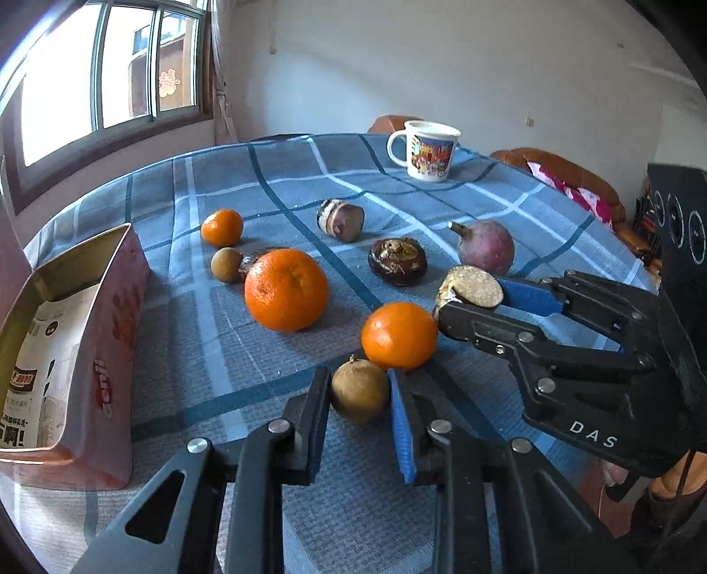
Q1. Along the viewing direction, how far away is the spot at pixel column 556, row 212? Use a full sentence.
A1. The range from the camera to the spot at pixel column 556, row 212 is 305 mm.

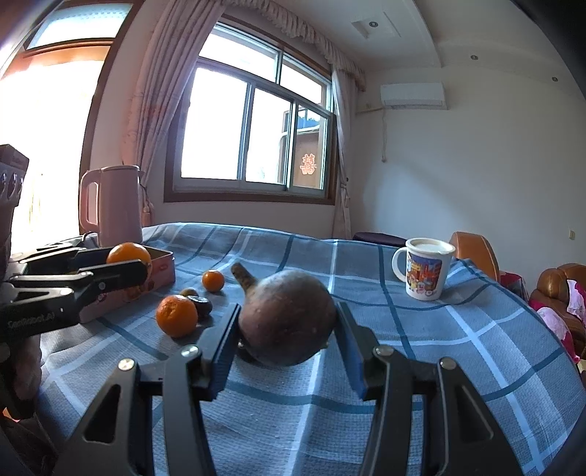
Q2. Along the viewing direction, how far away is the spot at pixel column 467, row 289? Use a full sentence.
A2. The range from the camera to the spot at pixel column 467, row 289 is 302 mm.

